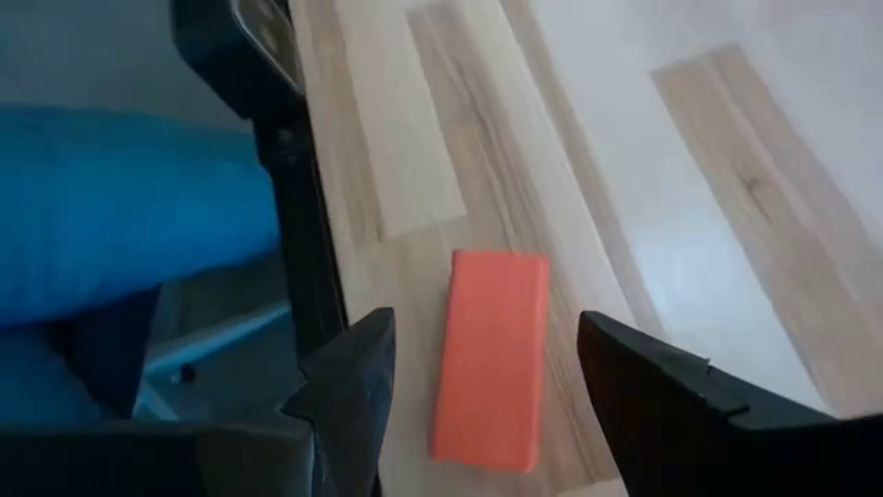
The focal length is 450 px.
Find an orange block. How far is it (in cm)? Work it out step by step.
Position in the image: (483, 336)
Edge pixels: (444, 353), (541, 365)
Span in the image = sqrt((541 - 444)**2 + (365 - 353)**2) = 98 px
Actual span ~ 2.9 cm
Depth = focal length * actual span / span in the image = 450 * 2.9 / 98 = 13.3 cm
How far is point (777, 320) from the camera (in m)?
0.144
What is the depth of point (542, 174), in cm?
17.4
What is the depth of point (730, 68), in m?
0.175
